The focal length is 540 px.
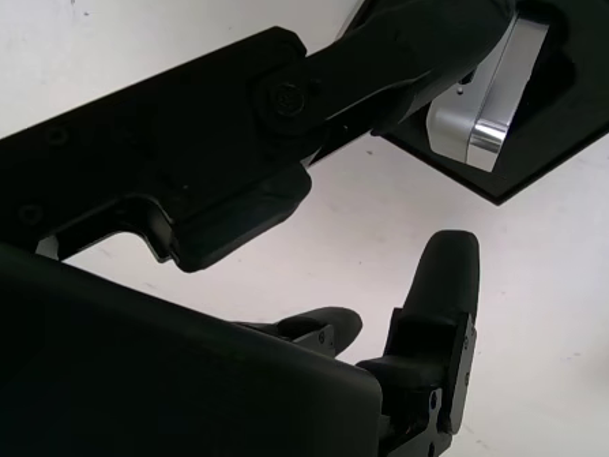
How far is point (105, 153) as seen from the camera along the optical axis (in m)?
0.076

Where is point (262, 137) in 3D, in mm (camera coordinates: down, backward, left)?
(-14, -84, 6)

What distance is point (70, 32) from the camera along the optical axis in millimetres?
265

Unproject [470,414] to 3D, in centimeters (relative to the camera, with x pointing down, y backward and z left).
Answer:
(17.5, -49.3, -15.7)

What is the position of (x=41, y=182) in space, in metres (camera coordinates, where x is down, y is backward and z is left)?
(-0.006, -0.073, 0.034)

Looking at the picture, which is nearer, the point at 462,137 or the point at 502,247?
the point at 462,137

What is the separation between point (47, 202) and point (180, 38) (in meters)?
0.191

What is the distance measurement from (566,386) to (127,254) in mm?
365

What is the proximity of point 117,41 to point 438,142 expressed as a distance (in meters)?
0.175

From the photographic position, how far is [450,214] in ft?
0.913

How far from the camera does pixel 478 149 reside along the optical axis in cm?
15.0

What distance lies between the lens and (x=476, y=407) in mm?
476

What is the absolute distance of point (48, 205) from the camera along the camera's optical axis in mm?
73

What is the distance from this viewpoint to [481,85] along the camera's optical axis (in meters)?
0.143

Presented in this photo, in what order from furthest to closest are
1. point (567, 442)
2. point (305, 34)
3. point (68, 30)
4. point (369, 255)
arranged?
1. point (567, 442)
2. point (369, 255)
3. point (68, 30)
4. point (305, 34)

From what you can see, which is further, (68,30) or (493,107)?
(68,30)

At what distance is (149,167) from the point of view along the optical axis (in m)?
0.078

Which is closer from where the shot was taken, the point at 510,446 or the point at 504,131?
the point at 504,131

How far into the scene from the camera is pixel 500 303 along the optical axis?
330 millimetres

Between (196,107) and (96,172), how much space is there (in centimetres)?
1.7

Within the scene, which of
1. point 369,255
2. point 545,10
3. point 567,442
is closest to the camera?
point 545,10

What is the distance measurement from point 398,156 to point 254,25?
3.48 inches
